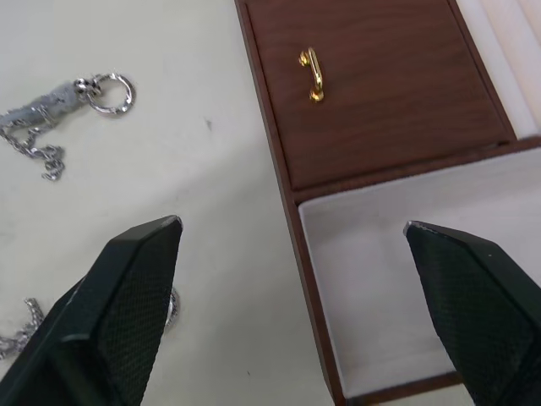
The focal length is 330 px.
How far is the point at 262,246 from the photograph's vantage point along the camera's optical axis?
5.39 inches

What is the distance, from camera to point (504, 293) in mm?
63

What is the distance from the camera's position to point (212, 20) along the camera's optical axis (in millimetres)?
163

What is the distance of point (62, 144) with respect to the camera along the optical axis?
0.149 meters

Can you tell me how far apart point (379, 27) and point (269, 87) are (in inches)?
1.93

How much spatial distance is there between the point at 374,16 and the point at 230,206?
3.71 inches

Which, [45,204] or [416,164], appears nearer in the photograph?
[416,164]

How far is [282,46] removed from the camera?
0.124m

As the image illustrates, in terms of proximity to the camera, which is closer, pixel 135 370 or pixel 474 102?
pixel 135 370

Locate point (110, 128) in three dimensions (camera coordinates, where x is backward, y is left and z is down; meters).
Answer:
(-0.151, 0.073, -0.034)

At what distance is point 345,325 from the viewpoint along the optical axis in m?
0.127

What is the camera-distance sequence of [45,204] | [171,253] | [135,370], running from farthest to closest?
[45,204] > [171,253] > [135,370]

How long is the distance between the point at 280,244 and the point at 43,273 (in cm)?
10.0

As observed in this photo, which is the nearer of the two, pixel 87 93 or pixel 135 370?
pixel 135 370

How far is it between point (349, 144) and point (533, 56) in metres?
0.081

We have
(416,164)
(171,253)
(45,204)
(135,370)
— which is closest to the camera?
(135,370)

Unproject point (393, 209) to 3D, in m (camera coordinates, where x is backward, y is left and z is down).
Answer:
(-0.138, -0.052, 0.003)

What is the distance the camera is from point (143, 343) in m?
0.072

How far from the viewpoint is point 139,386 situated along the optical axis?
7.0 cm

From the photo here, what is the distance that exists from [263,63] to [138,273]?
0.295 ft

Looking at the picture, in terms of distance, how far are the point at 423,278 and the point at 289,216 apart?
4.7 cm

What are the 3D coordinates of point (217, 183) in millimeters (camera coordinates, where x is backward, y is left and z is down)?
(-144, 22, -8)

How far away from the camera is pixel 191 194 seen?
5.64 inches
